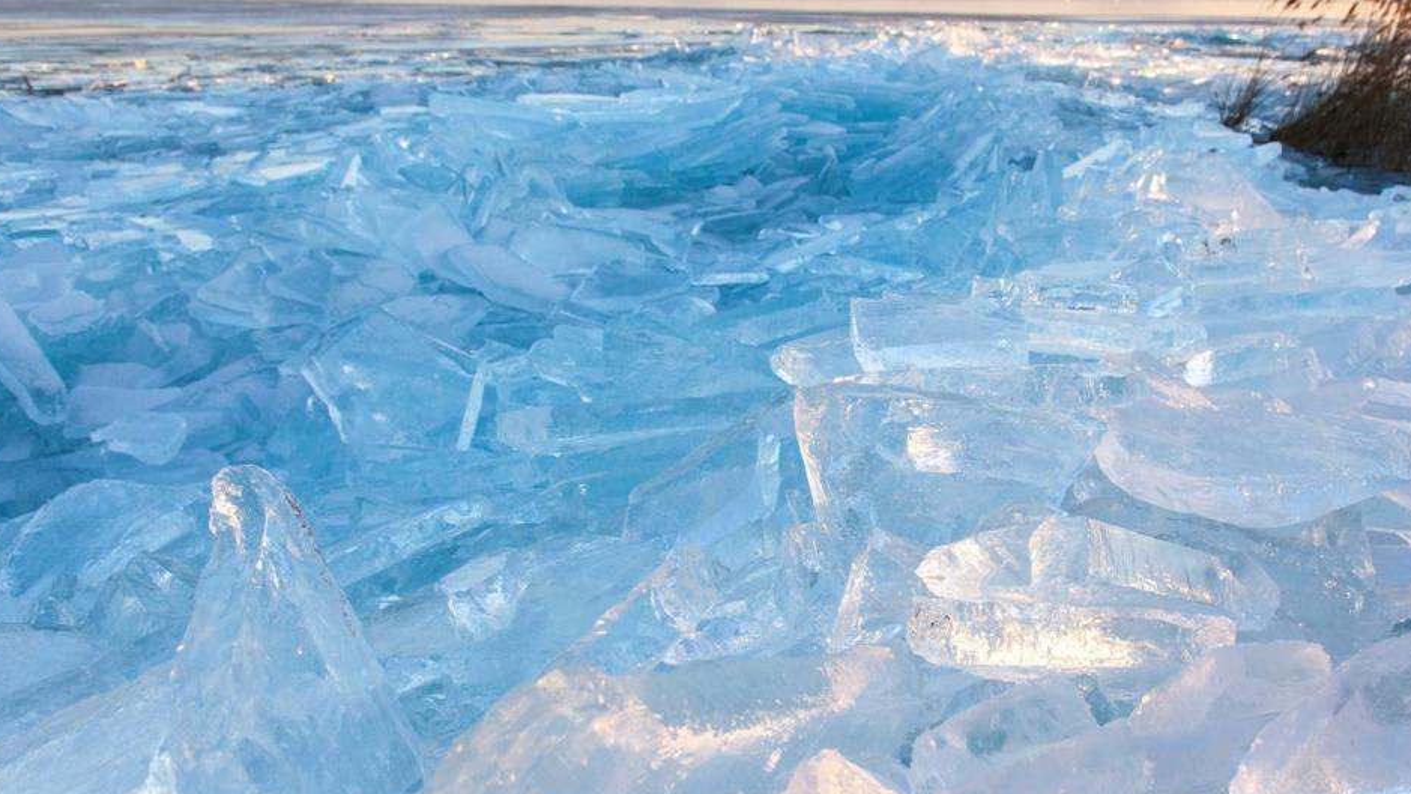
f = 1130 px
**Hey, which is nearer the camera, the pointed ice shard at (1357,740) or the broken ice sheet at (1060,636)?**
pointed ice shard

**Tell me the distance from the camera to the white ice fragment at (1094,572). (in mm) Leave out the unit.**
1146

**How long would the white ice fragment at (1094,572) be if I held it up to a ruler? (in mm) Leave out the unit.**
361

